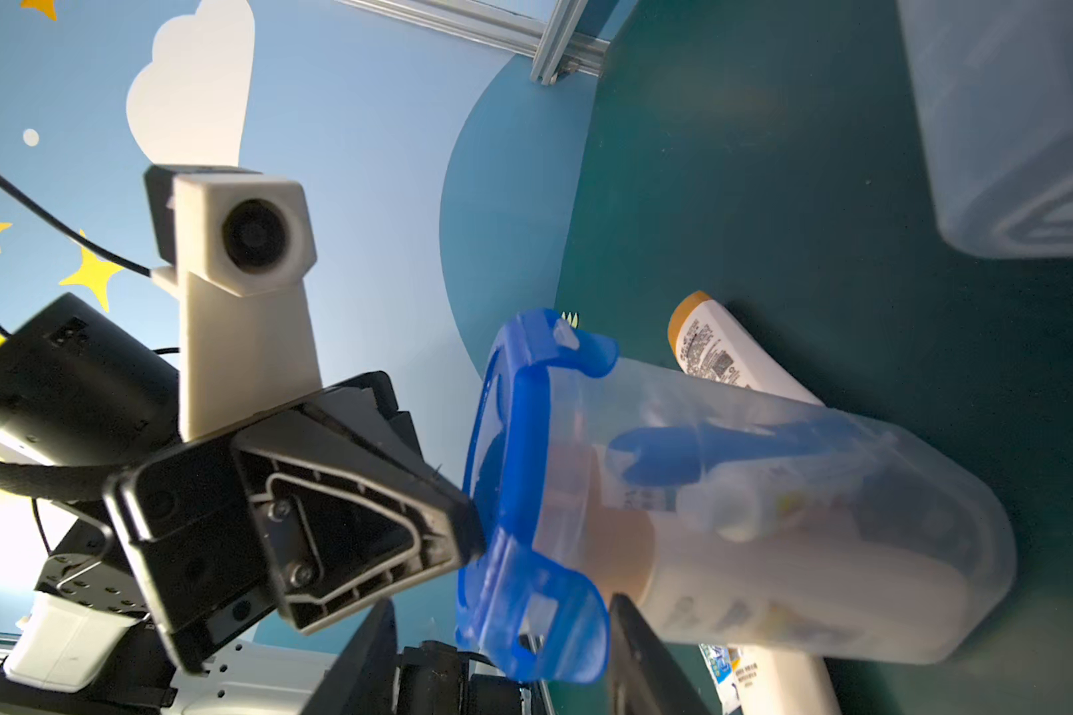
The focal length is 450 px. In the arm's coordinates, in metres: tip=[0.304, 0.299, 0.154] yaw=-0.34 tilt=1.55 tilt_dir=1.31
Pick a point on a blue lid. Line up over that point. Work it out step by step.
Blue lid: at (513, 577)
Where the gripper would land: (566, 641)
Offset right in the image ≈ 0.006 m, after correcting for the viewing angle (in raw pixels, the point is left of the landing spot)
Offset up in the image ≈ 0.008 m
Image right, in the arm's axes = (cos(yaw), sin(yaw)) = (cos(-0.34), sin(-0.34)) = (0.943, -0.333)
Image up, in the arm's axes = (-sin(yaw), cos(yaw)) = (0.333, 0.943)
Move = offset right × image right + offset up × image up = 0.006 × (0.943, -0.333) + 0.008 × (0.333, 0.943) = (0.008, 0.006) m
New position = tip + move = (0.304, 0.299) + (0.008, 0.006) = (0.312, 0.305) m
Length of the move = √(0.008² + 0.006²) = 0.010 m
Already lined up (within 0.02 m)? 0.010 < 0.02, so yes
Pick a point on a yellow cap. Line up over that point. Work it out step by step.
Yellow cap: at (696, 297)
Where the gripper would land: (566, 641)
Offset right in the image ≈ 0.023 m
Offset up in the image ≈ 0.193 m
Image right, in the arm's axes = (cos(yaw), sin(yaw)) = (cos(-0.34), sin(-0.34)) = (0.943, -0.333)
Image up, in the arm's axes = (-sin(yaw), cos(yaw)) = (0.333, 0.943)
Move = offset right × image right + offset up × image up = 0.023 × (0.943, -0.333) + 0.193 × (0.333, 0.943) = (0.086, 0.174) m
New position = tip + move = (0.304, 0.299) + (0.086, 0.174) = (0.390, 0.473) m
Length of the move = √(0.086² + 0.174²) = 0.194 m
Already lined up (within 0.02 m)? 0.194 ≥ 0.02, so no
